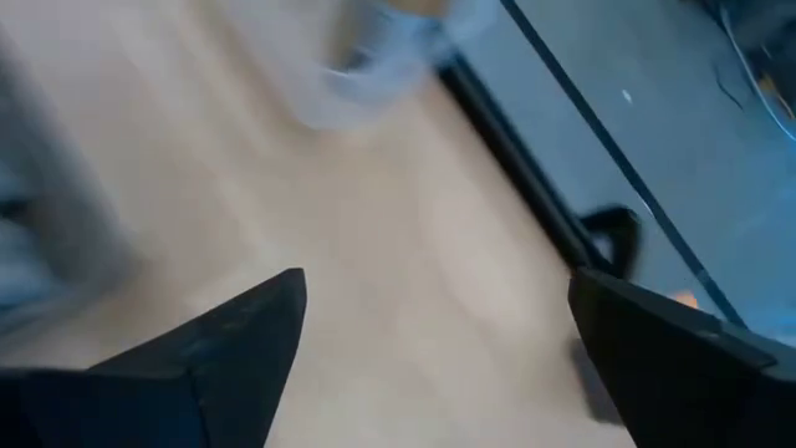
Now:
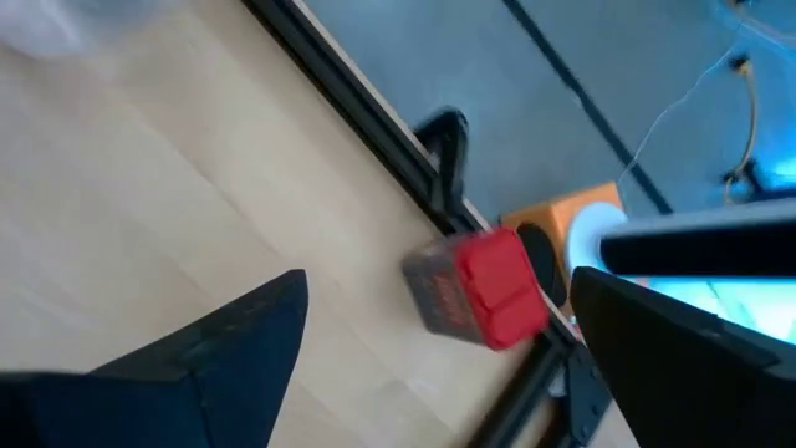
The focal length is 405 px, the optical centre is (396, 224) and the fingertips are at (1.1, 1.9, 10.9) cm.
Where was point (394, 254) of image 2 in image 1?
[562, 333]
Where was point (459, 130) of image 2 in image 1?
[632, 225]
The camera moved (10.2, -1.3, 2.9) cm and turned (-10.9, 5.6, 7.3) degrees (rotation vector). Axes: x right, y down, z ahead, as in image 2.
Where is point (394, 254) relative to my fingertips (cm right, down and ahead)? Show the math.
Match in image 1: (562, 333)
Lens distortion: small
Without the rotation = (562, 333) rotated by (10.9, -5.6, -7.3) degrees = (521, 233)
Parallax in x = 521 - 394 = 127 px
Pixels from centre = 521 - 396 = 125 px
Depth = (focal length × move right - pixels from centre × move ahead) / parallax = (405 × 10.2 - 125 × 2.9) / 127 = (4131 - 362.5) / 127 = 3768.5 / 127 = 29.7 cm
Right of the camera = (x - centre x) × depth / focal length = (394 - 396) × 29.7 / 405 = -0.1 cm
Down from the camera = (y - centre y) × depth / focal length = (254 - 224) × 29.7 / 405 = 2.2 cm
Offset = (right, down, depth) - fingertips = (-0.1, 2.2, 29.7) - (1.1, 1.9, 10.9) = (-1.2, 0.3, 18.8) cm
Between the fingers? no
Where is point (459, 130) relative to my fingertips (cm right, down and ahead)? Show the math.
Match in image 1: (632, 225)
Lens distortion: small
Without the rotation = (632, 225) rotated by (10.9, -5.6, -7.3) degrees = (580, 122)
Parallax in x = 580 - 459 = 121 px
Pixels from centre = 580 - 396 = 184 px
Depth = (focal length × move right - pixels from centre × move ahead) / parallax = (405 × 10.2 - 184 × 2.9) / 121 = (4131 - 533.6) / 121 = 3597.4 / 121 = 29.7 cm
Right of the camera = (x - centre x) × depth / focal length = (459 - 396) × 29.7 / 405 = 4.6 cm
Down from the camera = (y - centre y) × depth / focal length = (130 - 224) × 29.7 / 405 = -6.9 cm
Offset = (right, down, depth) - fingertips = (4.6, -6.9, 29.7) - (1.1, 1.9, 10.9) = (3.5, -8.8, 18.8) cm
Between the fingers? no
